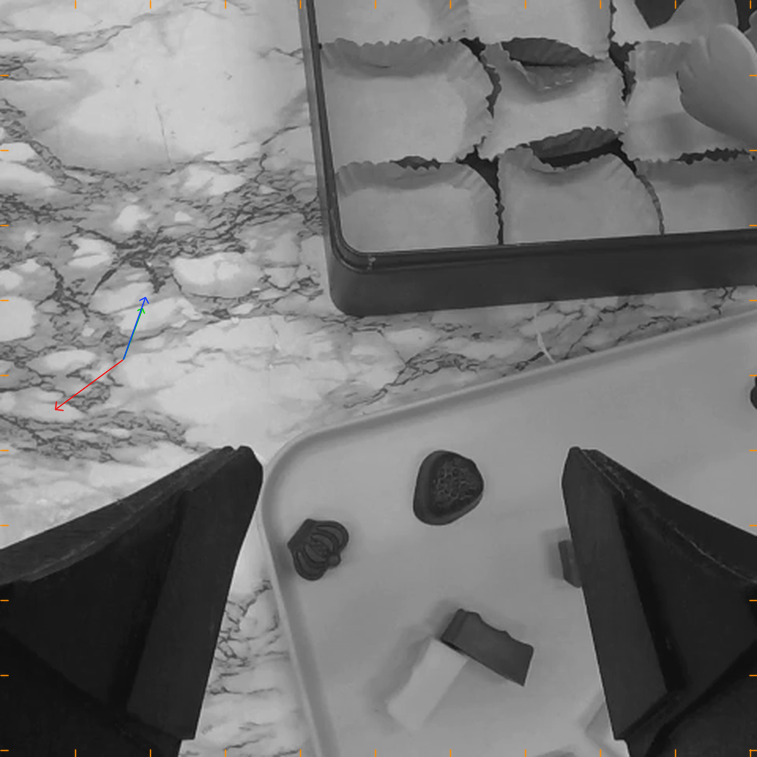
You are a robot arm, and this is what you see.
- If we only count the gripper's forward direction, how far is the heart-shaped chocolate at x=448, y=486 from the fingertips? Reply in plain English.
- 56 mm in the pointing direction.
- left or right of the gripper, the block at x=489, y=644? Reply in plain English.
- Easy: right.
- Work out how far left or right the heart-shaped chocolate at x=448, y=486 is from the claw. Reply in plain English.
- It comes to 13 mm right.
